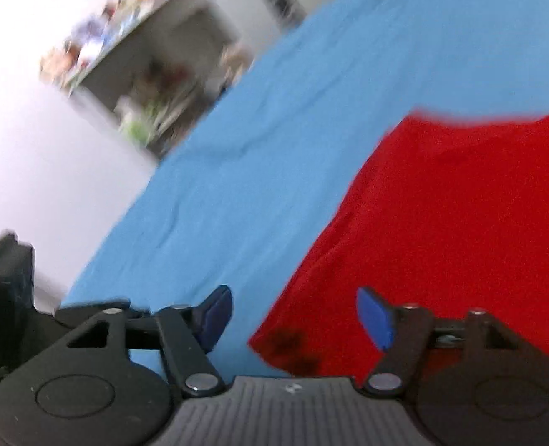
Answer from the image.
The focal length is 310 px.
Tell me how far into the scene the spot at (380, 39) sits, measured from the camera.
A) 9.8 inches
B) 4.9 inches
C) 19.8 inches
Answer: C
What's the camera depth reading for the spot at (341, 66)?
A) 87.7 inches
B) 19.6 inches
C) 185.6 inches
D) 41.5 inches
Answer: B
How far does the spot at (291, 164) lie from the point of view of this shot?
A) 15.4 inches
B) 7.1 inches
Answer: A
What's the camera depth reading for the spot at (138, 400)?
A) 4.4 inches
B) 2.9 inches
C) 6.5 inches
D) 2.0 inches
Answer: D
